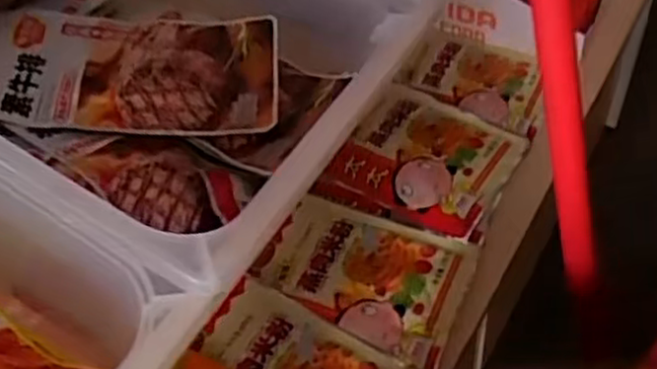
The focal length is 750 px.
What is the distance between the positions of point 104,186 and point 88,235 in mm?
65

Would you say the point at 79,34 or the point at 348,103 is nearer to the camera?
the point at 348,103

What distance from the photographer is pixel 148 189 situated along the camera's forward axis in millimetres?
373

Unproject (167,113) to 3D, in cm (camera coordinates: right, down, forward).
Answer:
(-8.3, -3.7, 40.3)

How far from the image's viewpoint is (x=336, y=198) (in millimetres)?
691

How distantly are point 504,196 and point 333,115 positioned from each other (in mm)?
371

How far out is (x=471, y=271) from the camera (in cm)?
63.2

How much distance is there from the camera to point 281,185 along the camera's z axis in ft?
1.062

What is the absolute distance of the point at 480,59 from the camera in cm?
82.5

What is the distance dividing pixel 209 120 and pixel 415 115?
379 mm

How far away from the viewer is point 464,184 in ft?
2.240

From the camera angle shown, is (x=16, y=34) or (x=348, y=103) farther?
(x=16, y=34)

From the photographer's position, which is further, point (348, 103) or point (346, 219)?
point (346, 219)

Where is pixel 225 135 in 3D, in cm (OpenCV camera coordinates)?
(-5.2, -2.6, 40.0)

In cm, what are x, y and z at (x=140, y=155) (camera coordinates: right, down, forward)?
(-9.2, -1.5, 38.9)

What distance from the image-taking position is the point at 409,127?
2.390ft

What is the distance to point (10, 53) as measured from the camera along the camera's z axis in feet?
1.372

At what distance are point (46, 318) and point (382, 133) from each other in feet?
1.302

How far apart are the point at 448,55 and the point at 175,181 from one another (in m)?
0.506

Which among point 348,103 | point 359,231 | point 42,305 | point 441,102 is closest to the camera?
point 348,103

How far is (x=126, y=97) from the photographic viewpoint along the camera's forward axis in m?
0.405

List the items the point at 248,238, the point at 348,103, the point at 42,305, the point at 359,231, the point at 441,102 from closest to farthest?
the point at 248,238, the point at 348,103, the point at 42,305, the point at 359,231, the point at 441,102

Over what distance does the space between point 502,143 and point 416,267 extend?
168mm
